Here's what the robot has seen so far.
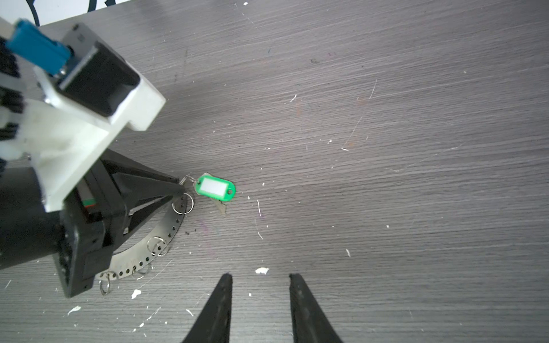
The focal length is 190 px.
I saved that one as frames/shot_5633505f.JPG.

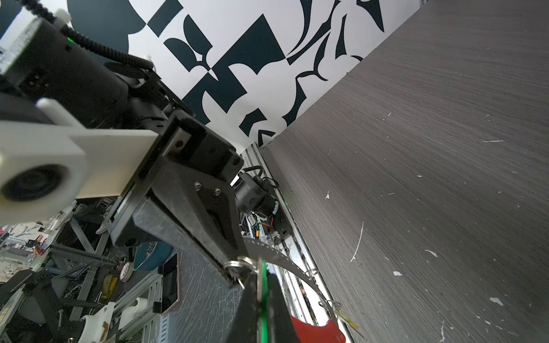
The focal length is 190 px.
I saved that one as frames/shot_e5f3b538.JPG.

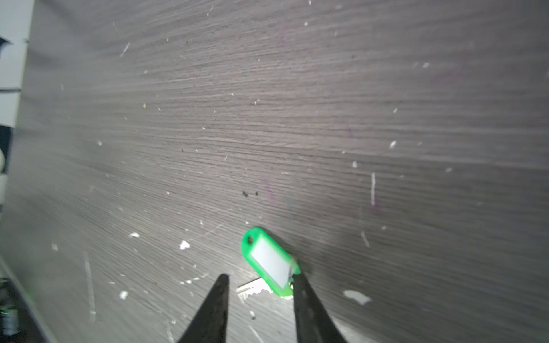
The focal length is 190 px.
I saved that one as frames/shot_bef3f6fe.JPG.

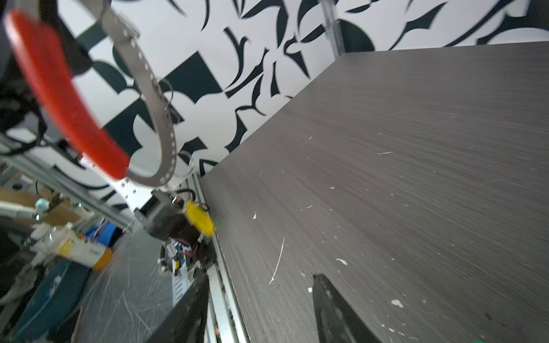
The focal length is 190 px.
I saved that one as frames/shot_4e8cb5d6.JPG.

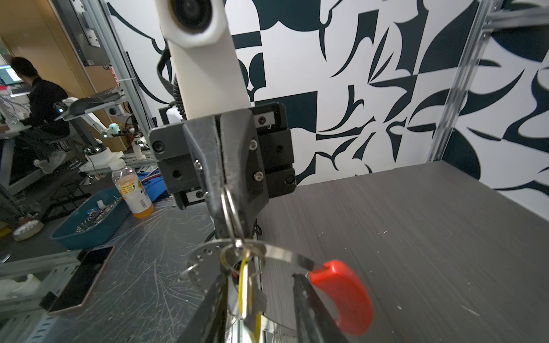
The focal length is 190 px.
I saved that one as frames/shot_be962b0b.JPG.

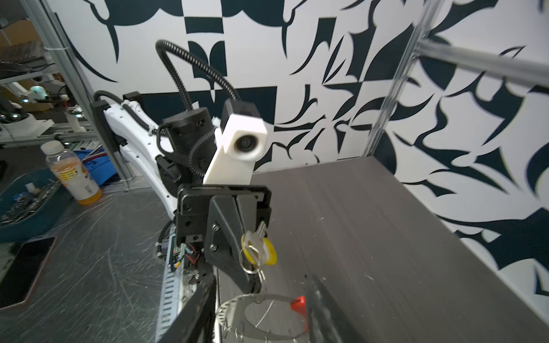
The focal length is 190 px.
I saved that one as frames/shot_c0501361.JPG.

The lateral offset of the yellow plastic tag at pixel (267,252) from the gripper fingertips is 0.6 cm right.
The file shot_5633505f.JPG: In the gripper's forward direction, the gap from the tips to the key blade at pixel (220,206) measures 11.6 cm.
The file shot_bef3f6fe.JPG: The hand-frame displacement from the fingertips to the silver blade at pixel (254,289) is 0.4 cm left, 4.2 cm down and 2.5 cm forward.
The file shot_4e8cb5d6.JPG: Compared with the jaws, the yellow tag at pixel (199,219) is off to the left.
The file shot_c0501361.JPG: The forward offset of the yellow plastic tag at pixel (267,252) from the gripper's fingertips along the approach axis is 5.6 cm.
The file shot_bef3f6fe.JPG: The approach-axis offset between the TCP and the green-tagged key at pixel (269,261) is 2.8 cm.
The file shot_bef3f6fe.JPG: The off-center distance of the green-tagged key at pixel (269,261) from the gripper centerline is 0.6 cm right.
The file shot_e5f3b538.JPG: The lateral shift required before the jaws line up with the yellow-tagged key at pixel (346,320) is 14.0 cm right.
